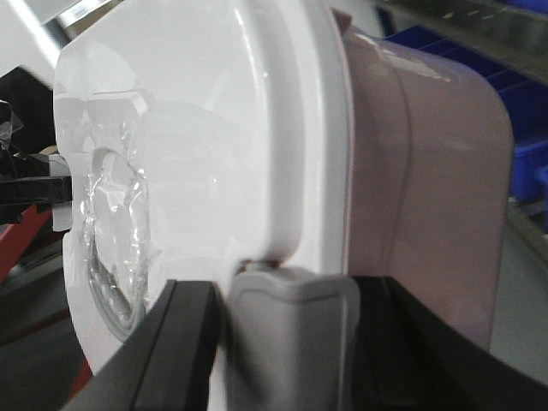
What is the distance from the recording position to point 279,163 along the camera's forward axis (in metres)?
0.094

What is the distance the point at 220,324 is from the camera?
10.3 cm

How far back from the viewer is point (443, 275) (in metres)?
0.138

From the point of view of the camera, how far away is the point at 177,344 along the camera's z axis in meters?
0.079

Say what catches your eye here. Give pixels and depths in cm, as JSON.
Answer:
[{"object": "grey latch clip", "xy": [295, 335], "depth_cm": 8.4}]

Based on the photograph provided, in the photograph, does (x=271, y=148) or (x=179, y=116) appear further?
(x=179, y=116)

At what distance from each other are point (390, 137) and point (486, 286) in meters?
0.075

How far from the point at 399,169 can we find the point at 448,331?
48 millimetres

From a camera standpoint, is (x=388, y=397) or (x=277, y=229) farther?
(x=277, y=229)

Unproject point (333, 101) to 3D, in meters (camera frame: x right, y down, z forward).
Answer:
(0.013, -0.020, 0.093)

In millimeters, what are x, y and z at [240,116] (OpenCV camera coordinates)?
(-8, -18, 103)

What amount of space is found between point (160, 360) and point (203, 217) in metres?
0.048

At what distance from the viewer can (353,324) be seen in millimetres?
88

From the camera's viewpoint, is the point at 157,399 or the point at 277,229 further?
the point at 277,229

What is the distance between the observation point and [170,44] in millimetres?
120

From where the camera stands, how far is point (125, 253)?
6.96 inches

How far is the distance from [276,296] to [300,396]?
23 mm

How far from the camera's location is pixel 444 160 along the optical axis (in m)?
0.129
